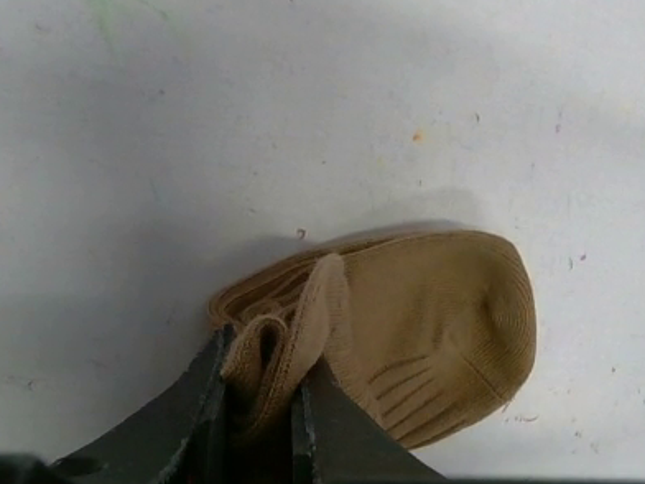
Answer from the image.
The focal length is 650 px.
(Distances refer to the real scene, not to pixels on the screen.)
the point at (575,287) / the point at (512,23) distance:
105 millimeters
deeper object, the point at (270,66) vs the point at (631,275):
the point at (631,275)
the point at (324,18) camera depth:
156 millimeters
camera range to the point at (575,287):
243 millimeters
depth of the point at (60,423):
150 millimeters
